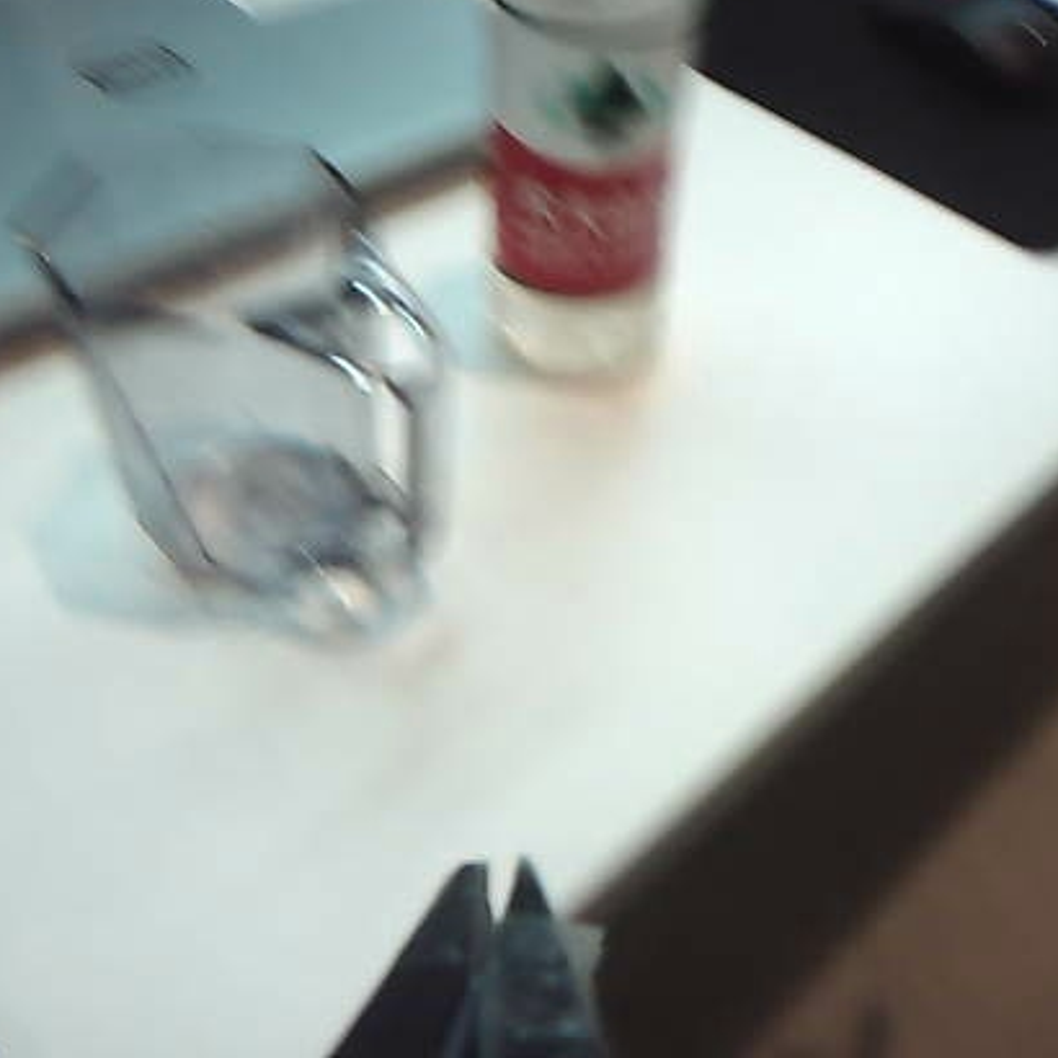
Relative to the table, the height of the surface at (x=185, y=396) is 8 centimetres.
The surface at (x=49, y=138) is 2 centimetres above the table.
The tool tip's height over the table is 18 centimetres.
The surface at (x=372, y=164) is 2 centimetres above the table.
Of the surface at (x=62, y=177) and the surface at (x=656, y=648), the surface at (x=656, y=648) is lower.
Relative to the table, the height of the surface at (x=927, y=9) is 2 centimetres.
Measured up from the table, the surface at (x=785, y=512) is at 0 centimetres.
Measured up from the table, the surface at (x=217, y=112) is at 2 centimetres.
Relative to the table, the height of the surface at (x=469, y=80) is 2 centimetres.
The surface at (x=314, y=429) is 6 centimetres above the table.
